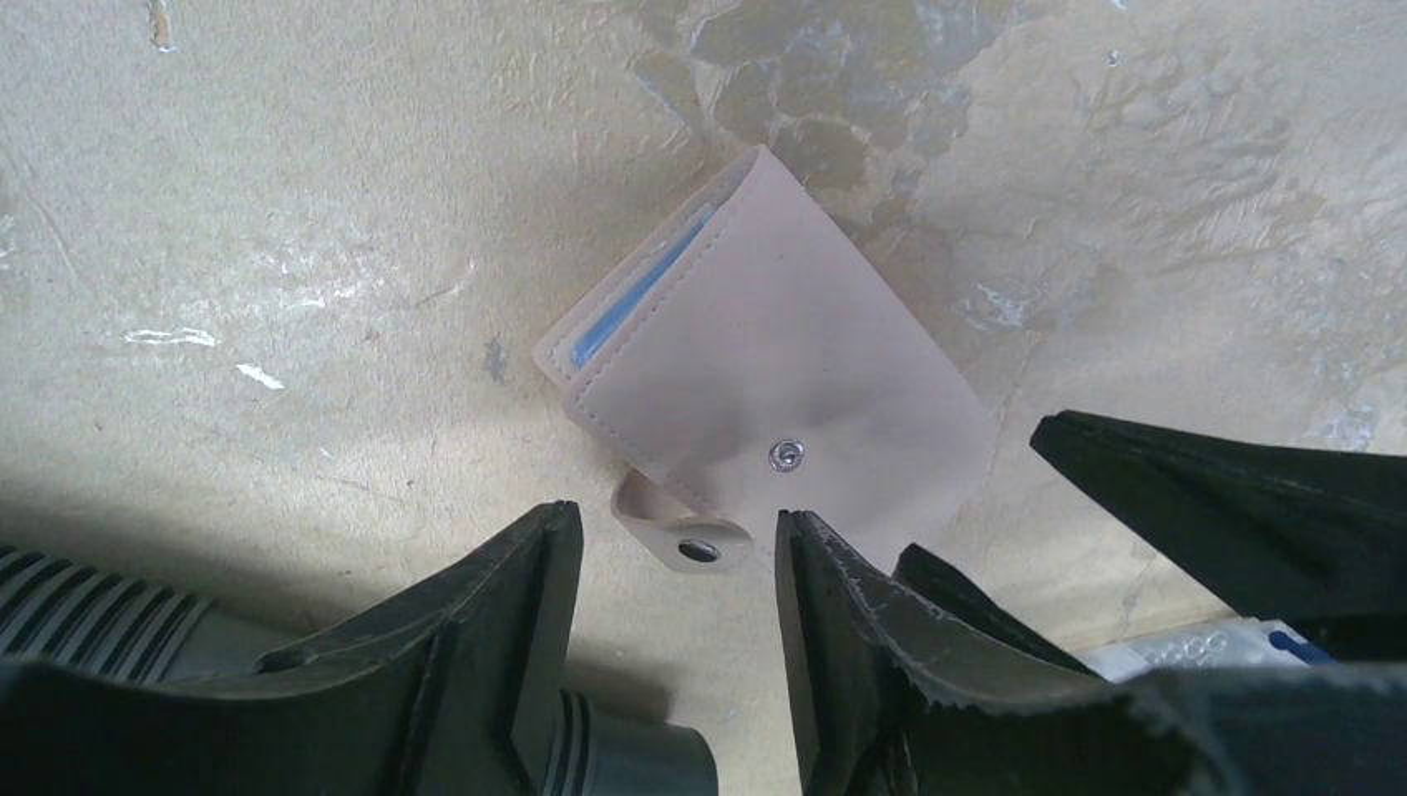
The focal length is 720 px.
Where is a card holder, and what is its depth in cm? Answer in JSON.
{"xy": [778, 398], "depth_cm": 17.1}
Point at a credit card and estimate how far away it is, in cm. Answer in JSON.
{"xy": [613, 320], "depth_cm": 16.6}
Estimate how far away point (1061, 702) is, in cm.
3.9
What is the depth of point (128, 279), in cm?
15.4
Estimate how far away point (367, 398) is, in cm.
17.4
